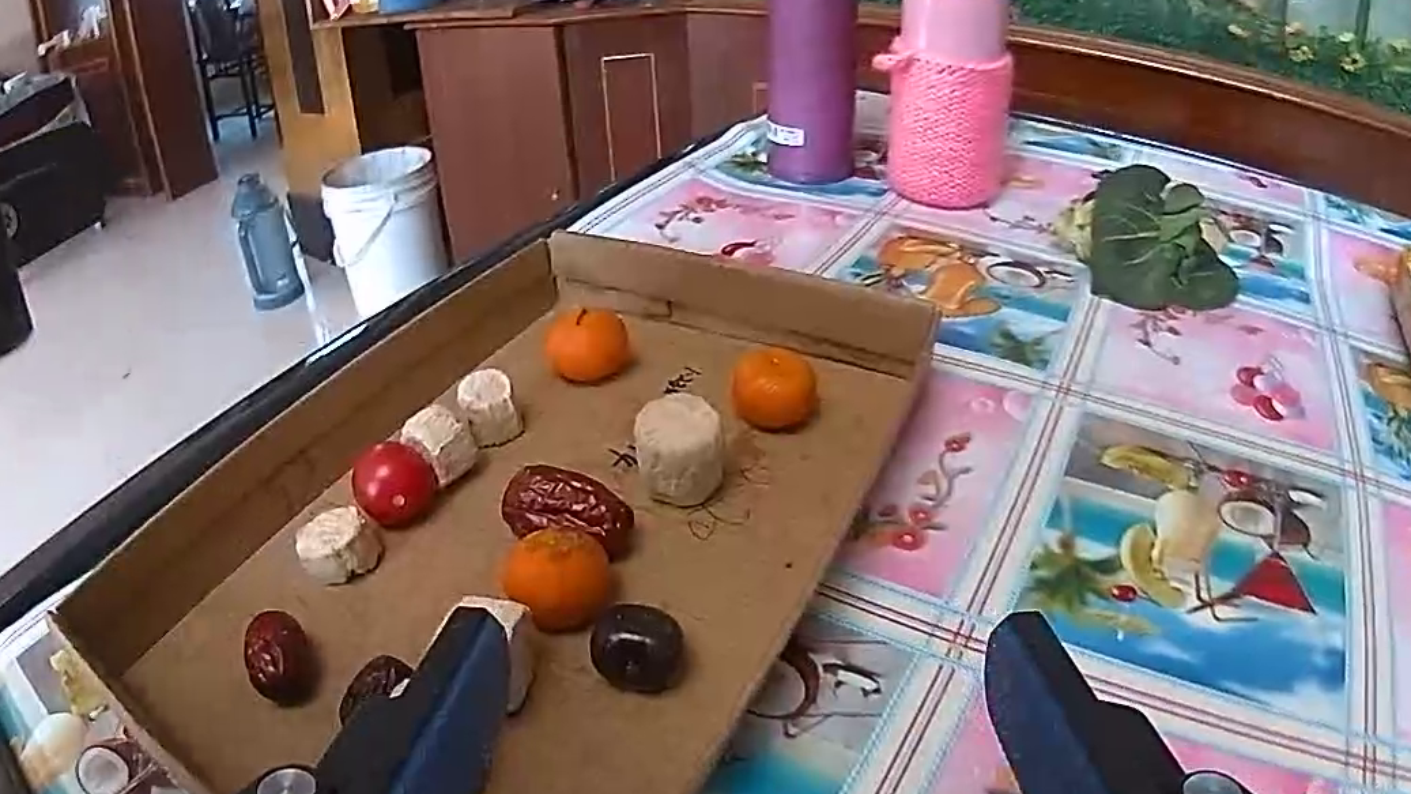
> distance camera the pink knitted flask near (x=949, y=64)
Answer in mm.
467
> For this image, determine the depth of the smooth dark round fruit near (x=638, y=648). Answer in mm.
223
> Quick check: the smooth dark round fruit near (x=638, y=648) wider than 10 millimeters?
Yes.
> What is the Euclidean distance between the smooth dark round fruit near (x=638, y=648) and the pink knitted flask near (x=949, y=64)? Answer in mm.
396
